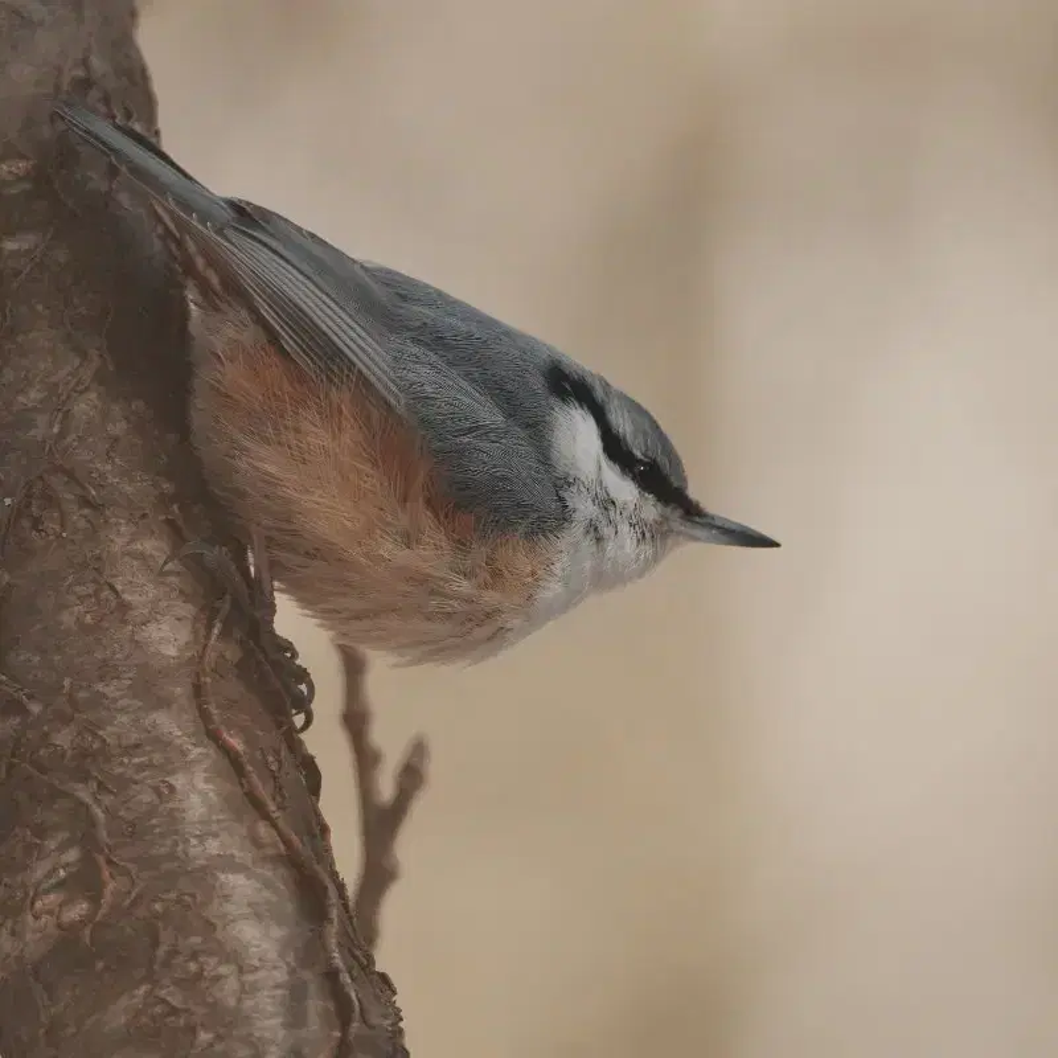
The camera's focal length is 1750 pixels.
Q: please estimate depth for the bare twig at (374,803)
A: about 30.0 cm
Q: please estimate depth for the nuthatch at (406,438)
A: about 27.6 cm
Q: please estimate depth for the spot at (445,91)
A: about 40.5 cm
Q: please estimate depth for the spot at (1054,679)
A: about 40.3 cm
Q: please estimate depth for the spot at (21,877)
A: about 23.4 cm
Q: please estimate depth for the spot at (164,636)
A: about 24.7 cm
